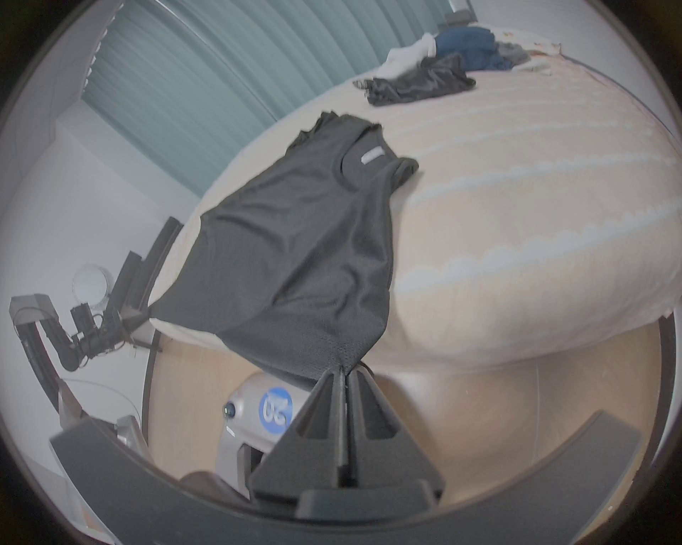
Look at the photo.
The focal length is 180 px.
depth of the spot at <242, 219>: 0.304 m
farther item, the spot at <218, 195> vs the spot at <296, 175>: the spot at <218, 195>
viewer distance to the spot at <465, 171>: 0.138 m
